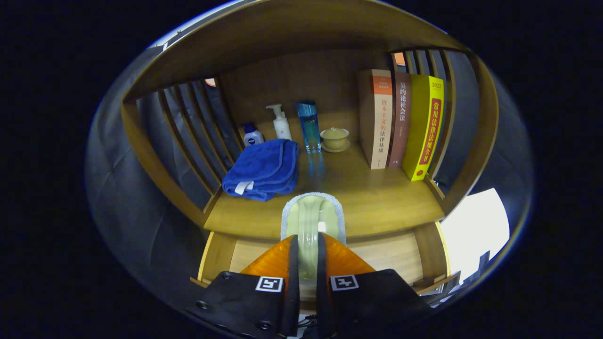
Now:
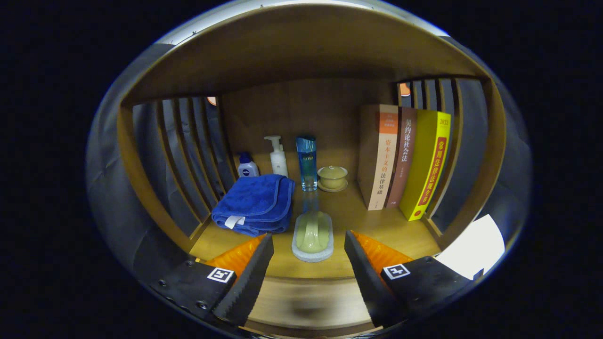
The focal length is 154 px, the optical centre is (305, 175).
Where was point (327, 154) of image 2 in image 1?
[328, 116]
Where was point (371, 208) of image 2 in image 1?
[374, 167]
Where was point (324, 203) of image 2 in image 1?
[328, 163]
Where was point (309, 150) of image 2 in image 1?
[310, 114]
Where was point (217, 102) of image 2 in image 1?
[217, 83]
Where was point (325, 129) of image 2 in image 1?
[324, 94]
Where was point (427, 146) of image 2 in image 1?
[423, 107]
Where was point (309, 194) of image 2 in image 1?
[313, 155]
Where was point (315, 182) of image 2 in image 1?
[319, 144]
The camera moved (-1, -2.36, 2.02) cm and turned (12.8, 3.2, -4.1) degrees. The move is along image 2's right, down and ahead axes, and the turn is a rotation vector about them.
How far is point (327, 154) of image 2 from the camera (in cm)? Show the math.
Same point in image 1: (328, 116)
Lens distortion: too large to triangulate
Estimated depth ≈ 47.0 cm
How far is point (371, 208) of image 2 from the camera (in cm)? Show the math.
Same point in image 1: (374, 167)
Lens distortion: too large to triangulate
Estimated depth ≈ 35.5 cm
